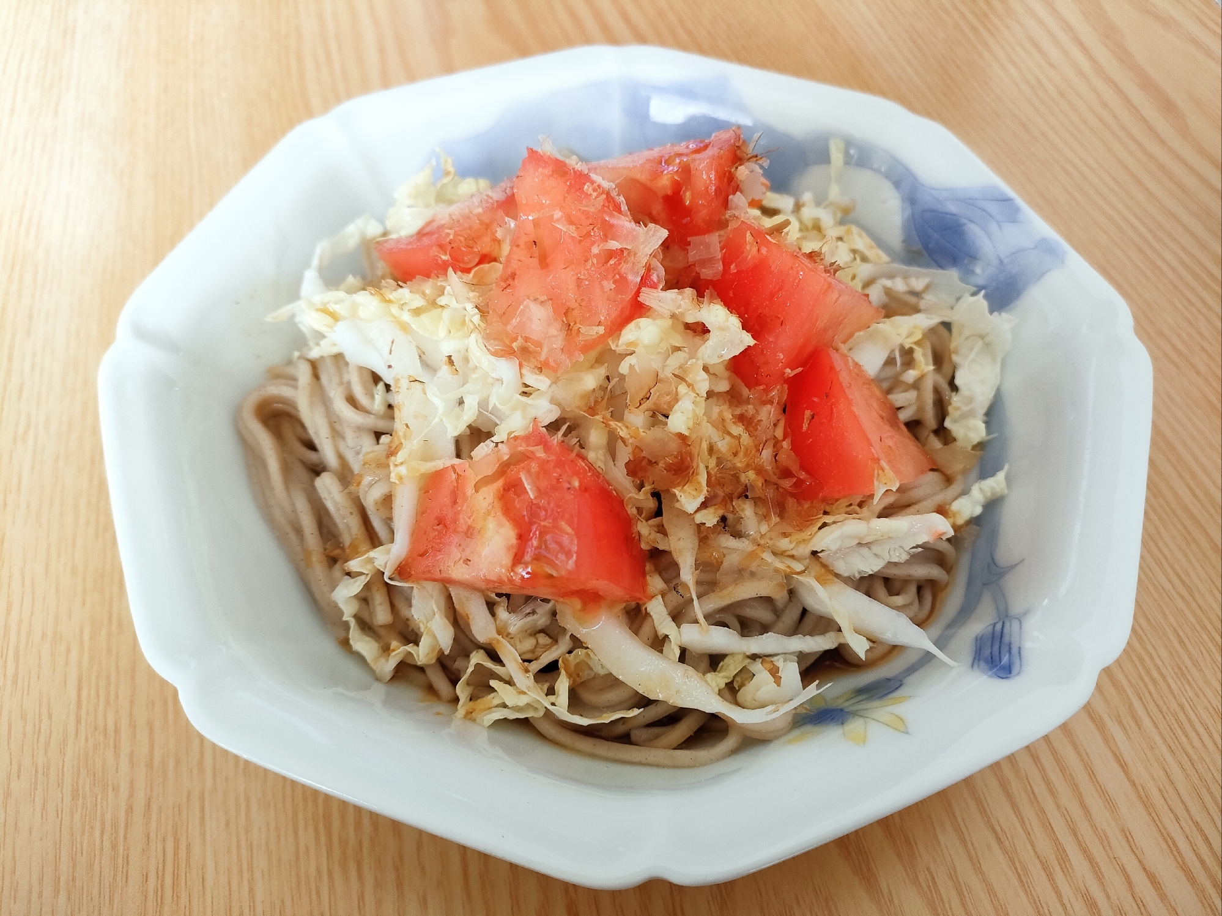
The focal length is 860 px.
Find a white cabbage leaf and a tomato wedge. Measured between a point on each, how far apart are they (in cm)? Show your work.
White cabbage leaf: at (661, 669), depth ≈ 18.0 cm
Tomato wedge: at (526, 526), depth ≈ 17.0 cm
Gap across the image ≈ 4.1 cm
Depth gap = 18.0 - 17.0 = 1.0 cm
Distance = √(gap across the image² + depth gap²) = √(4.1² + 1.0²) = 4.2 cm
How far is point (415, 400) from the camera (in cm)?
19.2
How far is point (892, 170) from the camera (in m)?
0.22
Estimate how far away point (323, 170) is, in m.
0.23
